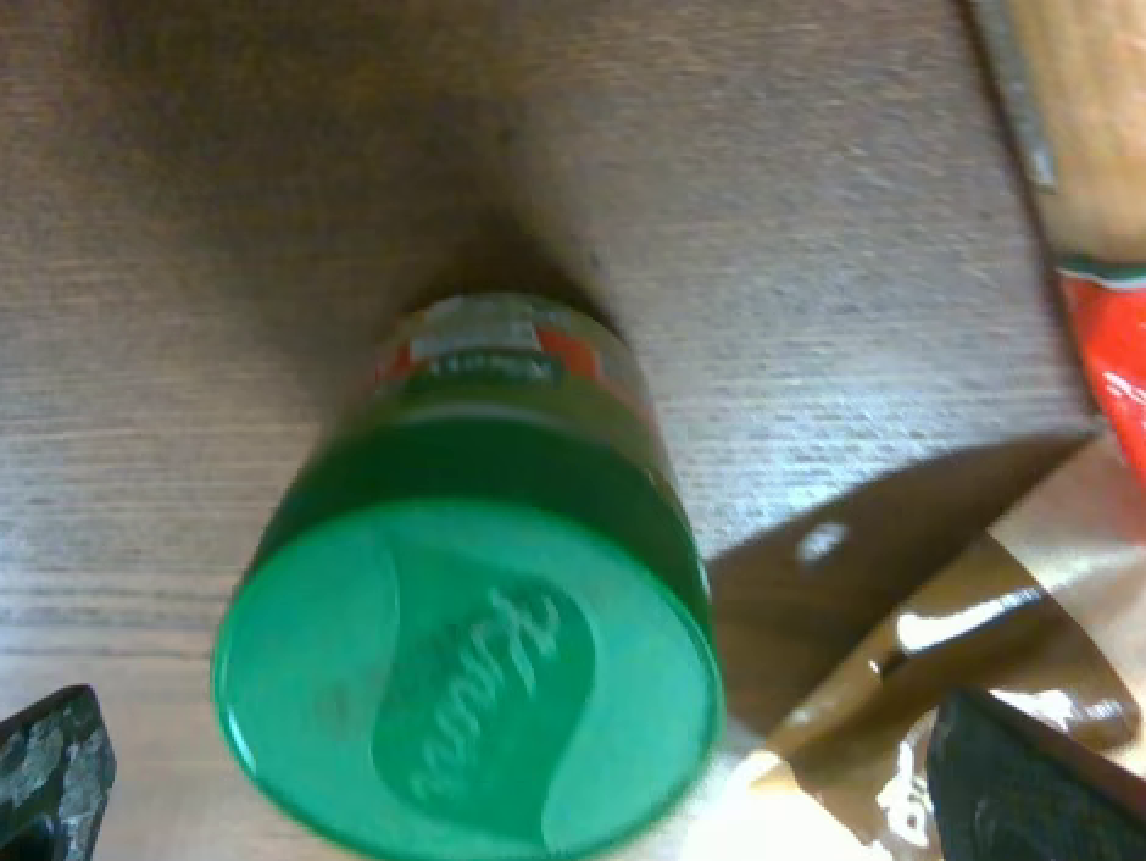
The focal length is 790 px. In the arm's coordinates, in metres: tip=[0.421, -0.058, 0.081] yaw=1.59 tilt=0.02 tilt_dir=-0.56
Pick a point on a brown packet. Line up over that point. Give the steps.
Brown packet: pixel (1093, 613)
Spot straight below the gripper: (523, 694)
Offset right in the picture ≈ 0.115 m
Offset up in the picture ≈ -0.028 m (as if seen from straight overhead; perspective puts the point's pixel above the landing spot)
Picture right, in the arm's axes = (cos(yaw), sin(yaw)) = (cos(1.59), sin(1.59)) = (-0.019, 1.000)
Picture up, in the arm's axes = (-sin(yaw), cos(yaw)) = (-1.000, -0.019)
Move = offset right * picture right + offset up * picture up = 0.115 * (-0.019, 1.000) + (-0.028) * (-1.000, -0.019) = (0.026, 0.116) m
Goal = tip + move = (0.421, -0.058) + (0.026, 0.116) = (0.447, 0.058) m
Distance to move = sqrt(0.026^2 + 0.116^2) = 0.119 m
Lined up before moving (within 0.02 m)? 0.119 >= 0.02, so no
